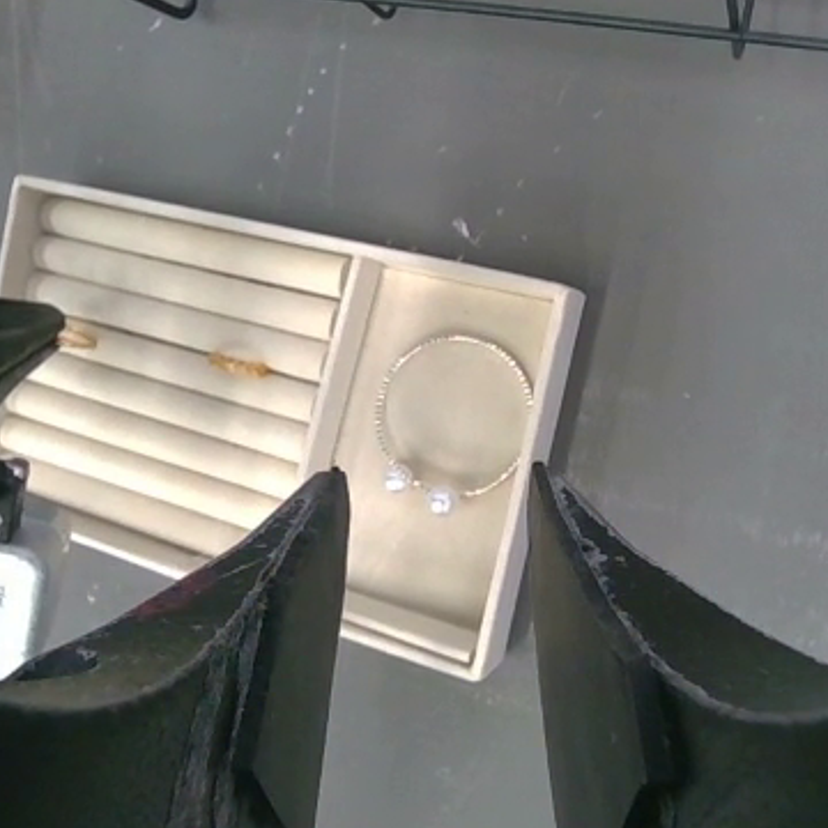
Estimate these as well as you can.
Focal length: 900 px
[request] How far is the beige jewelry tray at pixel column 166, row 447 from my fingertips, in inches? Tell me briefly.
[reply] The beige jewelry tray at pixel column 166, row 447 sits 9 inches from the gripper's fingertips.
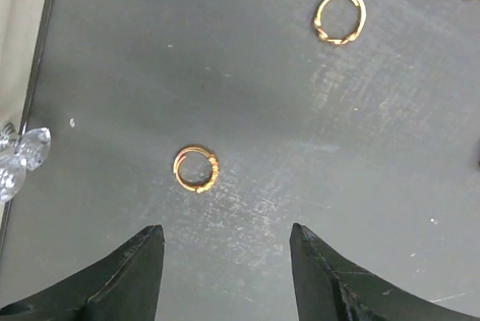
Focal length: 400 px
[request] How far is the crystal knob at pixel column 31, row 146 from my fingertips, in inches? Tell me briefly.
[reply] The crystal knob at pixel column 31, row 146 sits 4 inches from the gripper's fingertips.
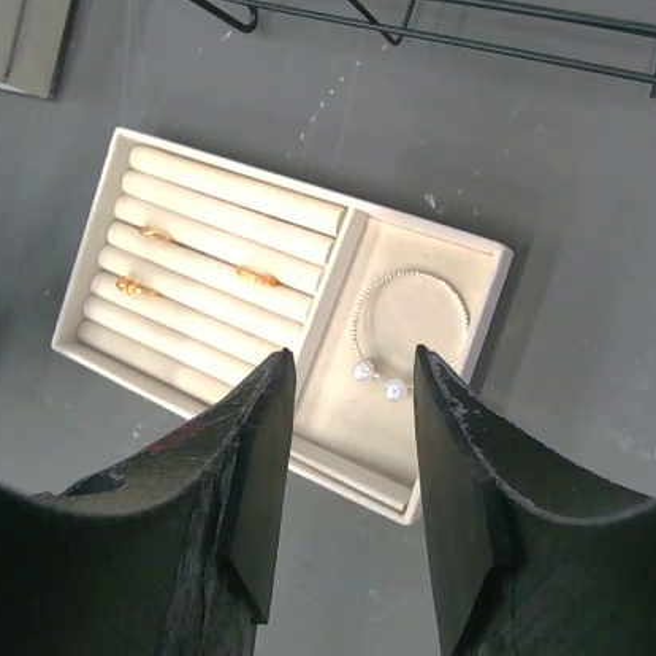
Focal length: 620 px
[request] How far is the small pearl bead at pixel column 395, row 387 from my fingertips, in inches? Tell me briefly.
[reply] The small pearl bead at pixel column 395, row 387 sits 6 inches from the gripper's fingertips.
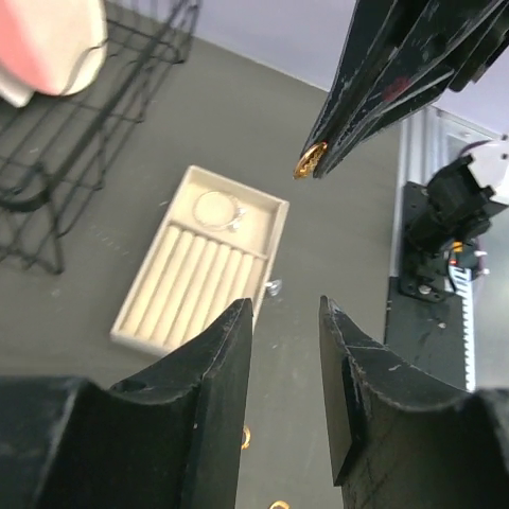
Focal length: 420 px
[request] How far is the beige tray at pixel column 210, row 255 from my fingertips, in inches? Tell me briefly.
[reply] The beige tray at pixel column 210, row 255 sits 14 inches from the gripper's fingertips.
